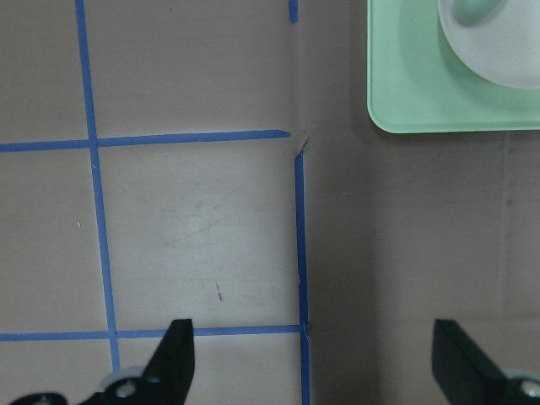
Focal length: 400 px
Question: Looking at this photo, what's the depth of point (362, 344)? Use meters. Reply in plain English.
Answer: Point (362, 344) is at a depth of 0.49 meters.

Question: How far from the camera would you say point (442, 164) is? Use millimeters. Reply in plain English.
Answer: Point (442, 164) has a depth from the camera of 461 millimeters.

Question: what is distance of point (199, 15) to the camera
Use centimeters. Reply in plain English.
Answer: In this image, the depth of point (199, 15) is roughly 44 centimeters.

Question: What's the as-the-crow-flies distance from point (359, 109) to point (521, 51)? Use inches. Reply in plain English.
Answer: Straight-line distance, point (359, 109) to point (521, 51): 7 inches.

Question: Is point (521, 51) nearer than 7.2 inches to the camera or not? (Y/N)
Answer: N

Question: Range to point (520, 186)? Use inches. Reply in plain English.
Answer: The depth of point (520, 186) is 18 inches.

